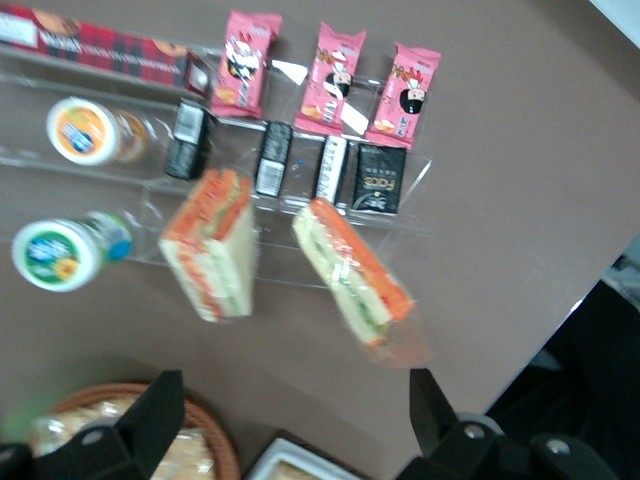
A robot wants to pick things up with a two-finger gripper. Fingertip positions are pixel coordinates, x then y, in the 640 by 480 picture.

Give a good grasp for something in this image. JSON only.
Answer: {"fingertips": [[53, 205], [95, 290]]}

